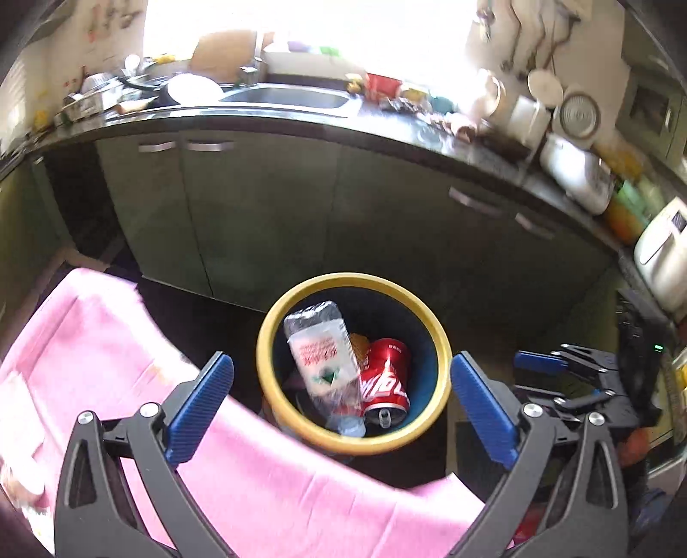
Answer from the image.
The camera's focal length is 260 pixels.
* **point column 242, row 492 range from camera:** 0.132 metres
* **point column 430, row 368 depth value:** 0.305 metres
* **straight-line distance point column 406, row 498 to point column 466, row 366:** 0.143 metres
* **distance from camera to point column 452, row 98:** 0.711 metres
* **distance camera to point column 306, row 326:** 0.272 metres
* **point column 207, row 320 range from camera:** 0.909 metres
